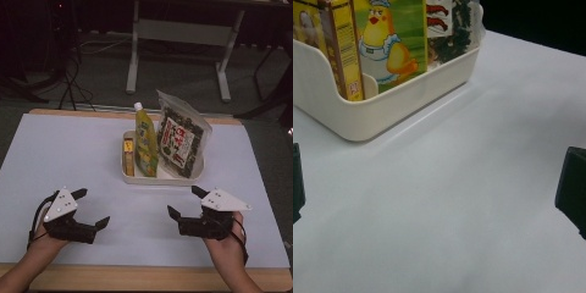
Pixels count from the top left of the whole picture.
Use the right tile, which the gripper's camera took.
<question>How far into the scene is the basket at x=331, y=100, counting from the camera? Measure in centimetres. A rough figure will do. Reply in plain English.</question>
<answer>It's about 22cm away.</answer>
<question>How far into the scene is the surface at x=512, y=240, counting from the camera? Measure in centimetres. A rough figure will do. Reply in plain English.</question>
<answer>It's about 19cm away.</answer>
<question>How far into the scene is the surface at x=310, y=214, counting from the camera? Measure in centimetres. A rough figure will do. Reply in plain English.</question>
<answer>It's about 18cm away.</answer>
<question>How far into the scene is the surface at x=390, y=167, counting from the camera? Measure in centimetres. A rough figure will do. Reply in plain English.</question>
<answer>It's about 23cm away.</answer>
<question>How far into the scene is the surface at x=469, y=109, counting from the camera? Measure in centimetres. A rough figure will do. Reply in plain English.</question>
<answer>It's about 32cm away.</answer>
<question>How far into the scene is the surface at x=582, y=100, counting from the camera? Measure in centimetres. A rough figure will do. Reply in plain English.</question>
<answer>It's about 37cm away.</answer>
